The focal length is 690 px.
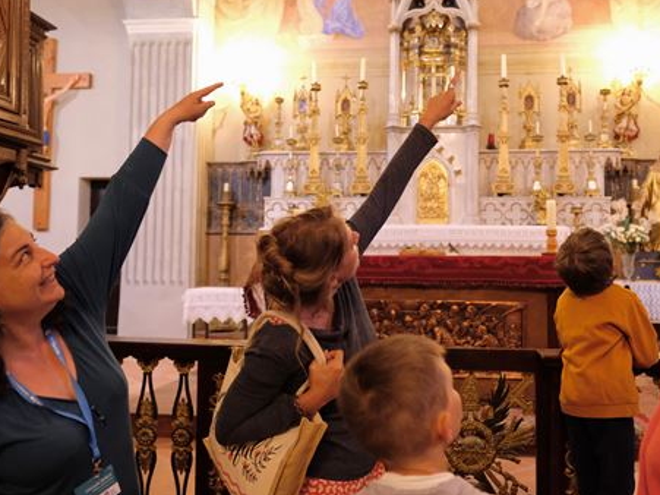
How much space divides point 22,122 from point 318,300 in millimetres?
3261

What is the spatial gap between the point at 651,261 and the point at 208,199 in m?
6.25

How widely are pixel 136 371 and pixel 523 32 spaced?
7184 millimetres

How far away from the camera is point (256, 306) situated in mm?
2368

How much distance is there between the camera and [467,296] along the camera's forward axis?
18.6 ft

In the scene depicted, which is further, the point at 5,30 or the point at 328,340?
the point at 5,30

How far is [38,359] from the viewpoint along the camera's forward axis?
5.42ft

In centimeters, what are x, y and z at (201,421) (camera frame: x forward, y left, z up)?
(307, 56, -75)

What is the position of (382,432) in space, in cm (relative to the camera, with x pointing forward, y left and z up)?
(127, -10, -34)

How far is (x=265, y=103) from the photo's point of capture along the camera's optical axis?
34.6 ft

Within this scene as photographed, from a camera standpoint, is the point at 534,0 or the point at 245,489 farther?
the point at 534,0

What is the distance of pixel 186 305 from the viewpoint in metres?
7.67

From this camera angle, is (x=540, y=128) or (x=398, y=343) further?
(x=540, y=128)

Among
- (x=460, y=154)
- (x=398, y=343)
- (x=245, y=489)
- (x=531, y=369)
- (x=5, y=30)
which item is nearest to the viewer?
(x=398, y=343)

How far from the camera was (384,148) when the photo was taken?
1029cm

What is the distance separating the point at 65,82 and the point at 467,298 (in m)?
8.06

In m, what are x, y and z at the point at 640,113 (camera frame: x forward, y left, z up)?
(9.65, -4.45, 1.92)

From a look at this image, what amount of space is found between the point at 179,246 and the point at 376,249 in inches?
124

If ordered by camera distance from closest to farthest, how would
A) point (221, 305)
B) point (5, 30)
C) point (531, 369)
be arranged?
1. point (531, 369)
2. point (5, 30)
3. point (221, 305)

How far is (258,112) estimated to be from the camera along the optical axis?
1029cm

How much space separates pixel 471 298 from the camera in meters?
5.65

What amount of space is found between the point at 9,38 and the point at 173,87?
5.97 meters

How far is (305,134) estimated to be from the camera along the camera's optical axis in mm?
10112
